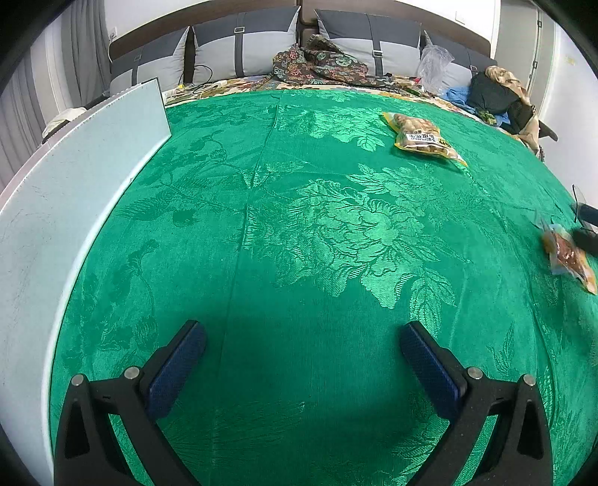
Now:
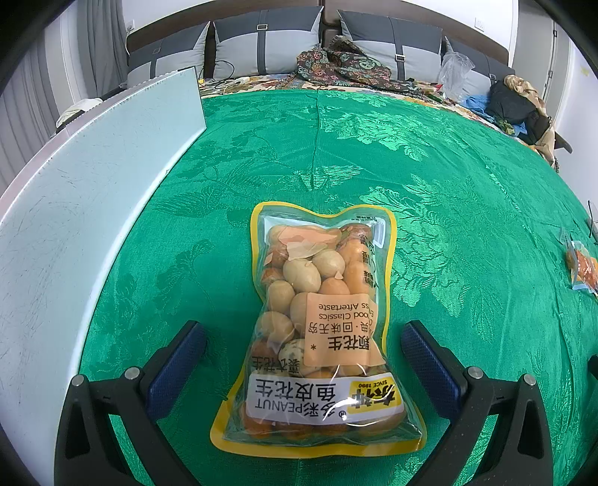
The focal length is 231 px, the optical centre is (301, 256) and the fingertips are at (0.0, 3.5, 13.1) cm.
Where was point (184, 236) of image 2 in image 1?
[136, 238]
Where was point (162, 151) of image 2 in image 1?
[125, 161]
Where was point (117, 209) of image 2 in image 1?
[84, 217]
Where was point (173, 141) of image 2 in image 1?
[136, 151]
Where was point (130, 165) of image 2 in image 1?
[94, 177]
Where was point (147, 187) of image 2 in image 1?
[111, 195]
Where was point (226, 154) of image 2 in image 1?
[182, 160]
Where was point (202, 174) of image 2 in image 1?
[159, 180]
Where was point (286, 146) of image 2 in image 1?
[237, 147]
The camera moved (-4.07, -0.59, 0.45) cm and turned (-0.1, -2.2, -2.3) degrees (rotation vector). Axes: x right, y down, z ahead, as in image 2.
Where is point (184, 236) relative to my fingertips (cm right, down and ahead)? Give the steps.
In image 1: (136, 238)
Lens distortion: too large to triangulate
Estimated depth ≈ 15.2 cm
Right of the camera ≈ -8.5 cm
Down from the camera ≈ -1.4 cm
From the fingertips = (right, down, depth) - fingertips = (-8.5, -1.4, 15.2) - (0.0, 3.5, 13.1) = (-8.5, -4.9, 2.1) cm
Is that point where the fingertips would close? no
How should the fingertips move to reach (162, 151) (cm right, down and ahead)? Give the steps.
In image 1: (125, 161)
Lens distortion: too large to triangulate
Estimated depth ≈ 18.8 cm
Right of the camera ≈ -14.3 cm
Down from the camera ≈ -10.8 cm
From the fingertips = (right, down, depth) - fingertips = (-14.3, -10.8, 18.8) - (0.0, 3.5, 13.1) = (-14.3, -14.3, 5.7) cm
Is that point where the fingertips would close? no
